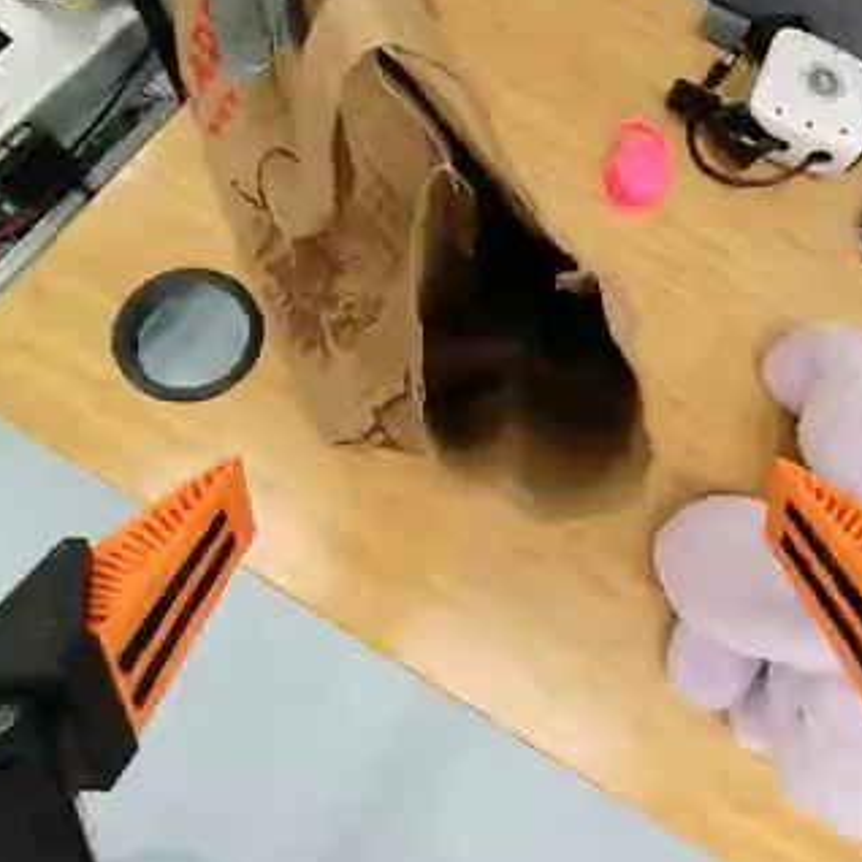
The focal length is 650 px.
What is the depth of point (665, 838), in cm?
107.3
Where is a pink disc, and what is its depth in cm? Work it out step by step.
Location: (641, 163)
Edges: (605, 165), (673, 165)
Size in the image = 673 - 605 = 68 px
Actual size: about 5.5 cm
Depth = focal length * actual size / size in the image = 650 * 5.5 / 68 = 52.6 cm
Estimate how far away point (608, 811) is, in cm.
106.1
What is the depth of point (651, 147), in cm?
50.5
